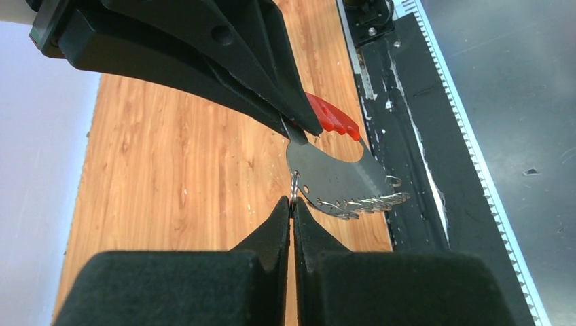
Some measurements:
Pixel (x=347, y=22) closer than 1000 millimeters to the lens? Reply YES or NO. YES.
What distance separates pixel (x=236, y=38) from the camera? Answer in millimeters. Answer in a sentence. The distance between the lens and pixel (x=236, y=38) is 121 millimeters.
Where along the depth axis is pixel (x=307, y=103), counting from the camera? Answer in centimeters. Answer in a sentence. The range from the camera to pixel (x=307, y=103) is 16.9 centimeters.
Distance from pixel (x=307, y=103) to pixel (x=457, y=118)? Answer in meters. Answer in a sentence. Taking depth into account, pixel (x=457, y=118) and pixel (x=307, y=103) are 0.308 meters apart.
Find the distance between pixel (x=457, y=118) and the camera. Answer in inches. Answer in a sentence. In this image, the depth of pixel (x=457, y=118) is roughly 15.4 inches.
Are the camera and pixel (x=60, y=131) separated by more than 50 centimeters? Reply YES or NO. YES.
